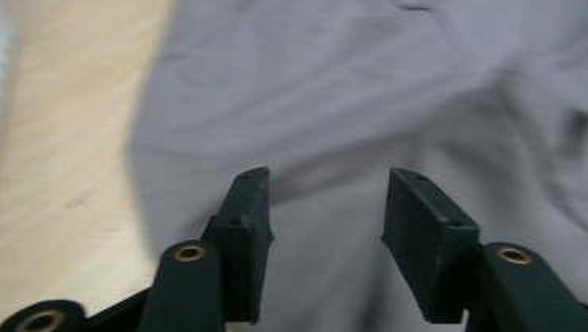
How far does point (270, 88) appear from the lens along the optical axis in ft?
0.700

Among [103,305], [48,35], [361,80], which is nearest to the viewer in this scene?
[103,305]

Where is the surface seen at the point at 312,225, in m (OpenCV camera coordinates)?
(0.009, 0.029, 0.167)

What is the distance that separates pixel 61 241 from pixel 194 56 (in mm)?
133

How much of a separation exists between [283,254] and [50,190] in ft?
0.411

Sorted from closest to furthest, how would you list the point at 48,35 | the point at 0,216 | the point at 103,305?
the point at 103,305
the point at 0,216
the point at 48,35

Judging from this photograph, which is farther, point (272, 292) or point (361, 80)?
point (361, 80)

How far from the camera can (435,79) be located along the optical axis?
0.710 feet

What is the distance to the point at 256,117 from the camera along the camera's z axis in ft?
0.662

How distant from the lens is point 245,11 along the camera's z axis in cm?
25.2

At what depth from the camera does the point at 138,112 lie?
205 millimetres

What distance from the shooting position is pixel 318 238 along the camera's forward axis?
0.163m

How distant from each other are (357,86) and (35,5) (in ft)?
0.805

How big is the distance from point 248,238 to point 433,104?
0.170 meters

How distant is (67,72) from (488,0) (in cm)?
29.9

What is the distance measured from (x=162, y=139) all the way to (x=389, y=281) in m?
0.140

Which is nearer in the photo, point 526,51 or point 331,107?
point 331,107

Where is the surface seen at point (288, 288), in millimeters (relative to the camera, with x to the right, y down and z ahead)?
(-2, 54, 152)

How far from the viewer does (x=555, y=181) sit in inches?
7.01

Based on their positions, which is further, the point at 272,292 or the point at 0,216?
the point at 0,216

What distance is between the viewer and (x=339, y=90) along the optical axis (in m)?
0.212

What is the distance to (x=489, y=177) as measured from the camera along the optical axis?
17.9 centimetres

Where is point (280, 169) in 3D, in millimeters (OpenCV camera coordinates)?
(-7, 2, 183)
